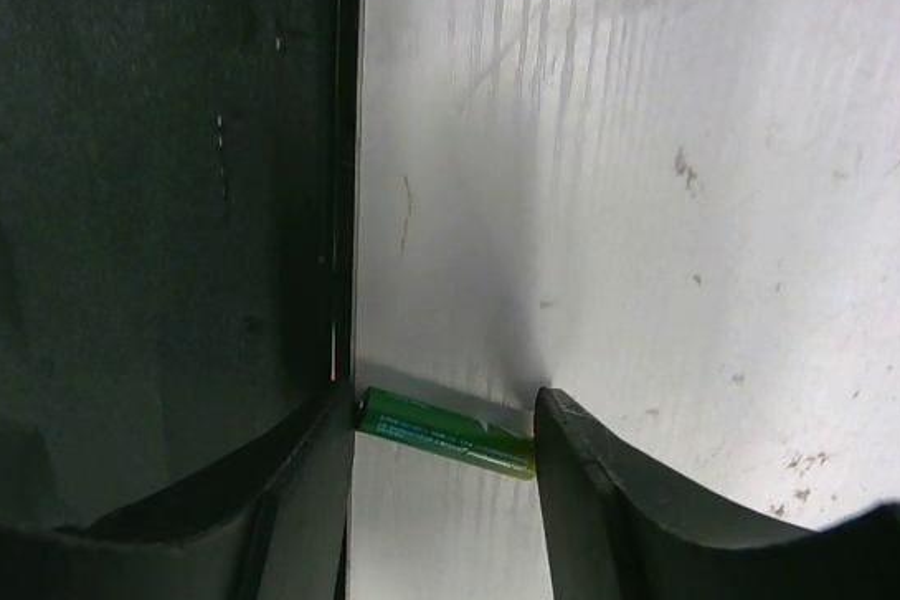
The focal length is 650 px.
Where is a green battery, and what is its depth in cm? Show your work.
Location: (392, 417)
Edge pixels: (441, 455), (455, 411)
Span in the image = sqrt((455 - 441)**2 + (455 - 411)**2) = 46 px
Actual span ~ 1.0 cm
Distance from the camera = focal length * actual span / span in the image = 650 * 1.0 / 46 = 14.1 cm
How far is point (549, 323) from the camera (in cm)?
14.4
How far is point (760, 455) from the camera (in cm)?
16.5
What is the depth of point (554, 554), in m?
0.124
